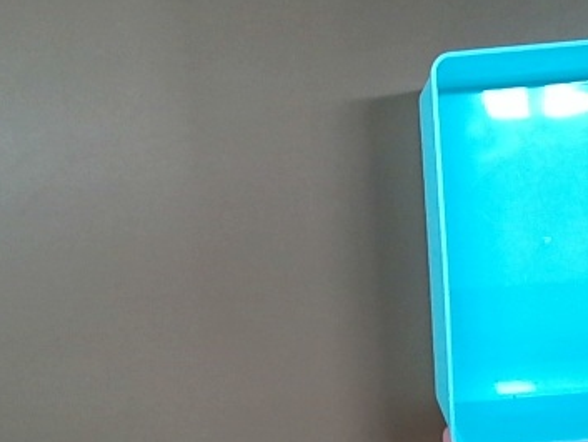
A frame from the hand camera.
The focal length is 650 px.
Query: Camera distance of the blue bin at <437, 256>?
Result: Approximately 55.5 cm.
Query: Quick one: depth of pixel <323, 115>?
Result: Looks like 60.7 cm.
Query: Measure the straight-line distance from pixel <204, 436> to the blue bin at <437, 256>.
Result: My estimate is 28.2 cm.
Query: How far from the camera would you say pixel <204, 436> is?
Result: Roughly 61.1 cm from the viewpoint.
